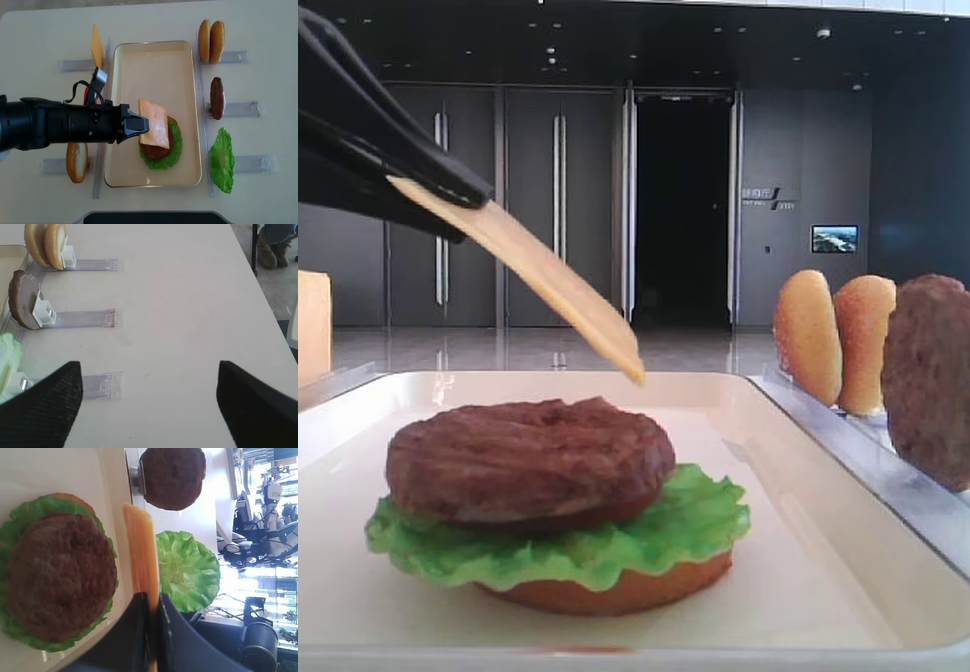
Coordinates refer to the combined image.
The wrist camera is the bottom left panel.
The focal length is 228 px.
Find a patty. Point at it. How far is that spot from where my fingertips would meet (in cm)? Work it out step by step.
Where the fingertips would meet: pixel (151, 603), depth ≈ 12.1 cm
Patty: pixel (60, 579), depth ≈ 15.6 cm
Forward = object depth − fingertip depth = 15.6 − 12.1 = 3.5 cm
Right of the fingertips ≈ -6.2 cm
Down from the fingertips ≈ -0.8 cm
Total distance = √(forward² + right² + down²) = √(3.5² + (-6.2)² + (-0.8)²) = 7.2 cm
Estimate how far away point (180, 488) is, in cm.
27.7
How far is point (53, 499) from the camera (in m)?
0.178
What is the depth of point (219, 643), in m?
0.444
